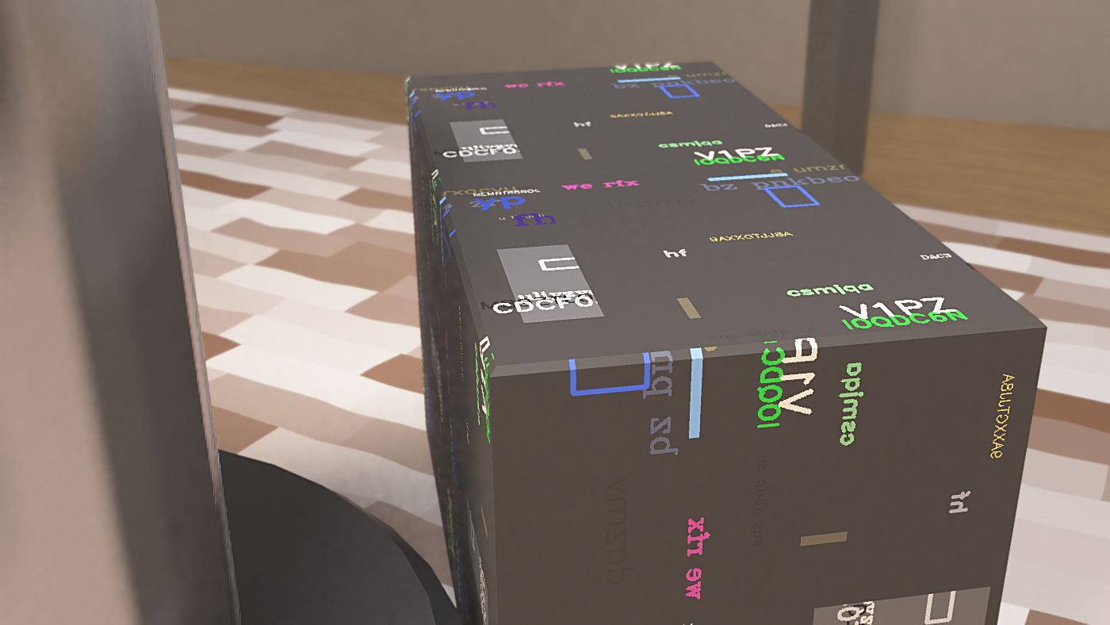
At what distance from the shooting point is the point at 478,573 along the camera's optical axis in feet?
0.53

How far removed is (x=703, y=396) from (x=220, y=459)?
92mm

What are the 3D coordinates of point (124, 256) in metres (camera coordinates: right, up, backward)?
(-0.039, 0.005, -0.112)

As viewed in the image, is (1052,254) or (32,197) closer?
(32,197)

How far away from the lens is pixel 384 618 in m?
0.16

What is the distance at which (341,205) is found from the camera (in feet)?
1.33

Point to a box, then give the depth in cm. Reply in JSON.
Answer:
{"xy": [700, 365], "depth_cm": 13.1}

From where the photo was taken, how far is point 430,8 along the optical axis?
319.3cm

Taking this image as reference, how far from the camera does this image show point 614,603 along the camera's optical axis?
0.465 ft

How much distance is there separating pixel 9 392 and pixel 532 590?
0.200ft

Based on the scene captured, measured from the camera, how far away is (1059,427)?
27.0 cm

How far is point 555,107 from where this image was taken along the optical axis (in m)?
0.22

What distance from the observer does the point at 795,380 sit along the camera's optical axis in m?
0.13

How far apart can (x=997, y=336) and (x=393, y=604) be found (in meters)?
0.08

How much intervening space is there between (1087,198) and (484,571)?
244.5 centimetres

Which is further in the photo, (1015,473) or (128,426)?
(1015,473)

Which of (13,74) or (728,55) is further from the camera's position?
(728,55)

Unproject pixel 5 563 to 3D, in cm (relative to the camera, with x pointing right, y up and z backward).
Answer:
(-4.6, -2.1, -10.6)
